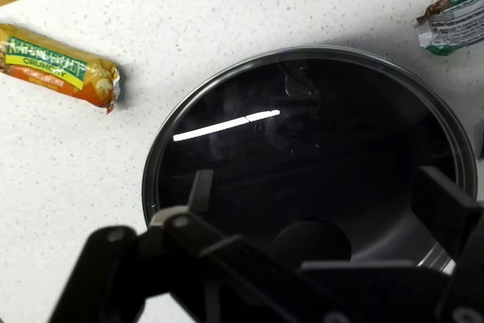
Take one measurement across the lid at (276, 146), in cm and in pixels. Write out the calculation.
Actual size ≈ 25.2 cm
Opposite edges: (161, 132), (473, 171)
Apparent size = √((473 - 161)² + (171 - 132)²) = 314 px
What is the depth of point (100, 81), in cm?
31.8
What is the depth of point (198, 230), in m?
0.108
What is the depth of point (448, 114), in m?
0.277
